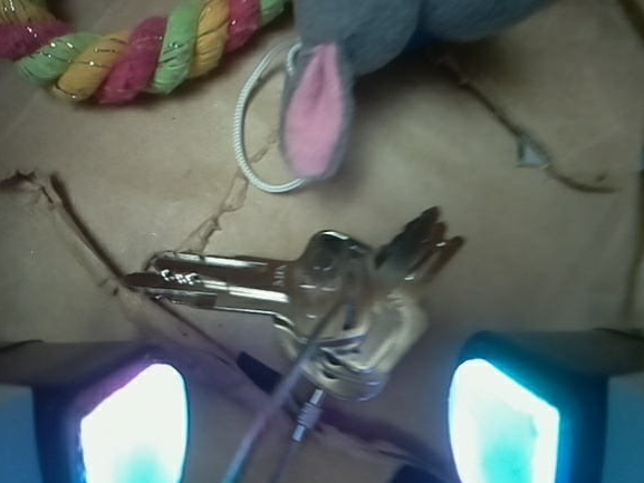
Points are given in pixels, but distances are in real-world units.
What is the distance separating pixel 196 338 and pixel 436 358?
2.43 inches

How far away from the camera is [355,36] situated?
2.50 inches

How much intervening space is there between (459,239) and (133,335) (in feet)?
0.289

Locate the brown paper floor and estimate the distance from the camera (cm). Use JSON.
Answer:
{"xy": [549, 221], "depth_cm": 10.3}

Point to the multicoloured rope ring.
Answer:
[136,42]

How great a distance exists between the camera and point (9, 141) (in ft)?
0.296

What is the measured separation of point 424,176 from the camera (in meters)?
0.102

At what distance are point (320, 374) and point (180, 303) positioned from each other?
0.127 ft

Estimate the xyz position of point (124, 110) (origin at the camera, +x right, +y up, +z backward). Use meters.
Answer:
(-0.053, 0.035, -0.095)

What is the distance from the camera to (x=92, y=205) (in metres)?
0.092

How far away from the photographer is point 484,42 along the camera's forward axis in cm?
10.5

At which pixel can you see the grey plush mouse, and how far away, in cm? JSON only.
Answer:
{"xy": [415, 8], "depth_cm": 6.4}

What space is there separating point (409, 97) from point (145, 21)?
2.81 inches

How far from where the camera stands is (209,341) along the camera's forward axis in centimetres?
8.9

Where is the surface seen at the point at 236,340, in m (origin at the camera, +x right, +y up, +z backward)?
(-0.021, -0.025, -0.091)

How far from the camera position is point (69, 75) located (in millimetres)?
82

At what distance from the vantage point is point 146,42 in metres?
0.083
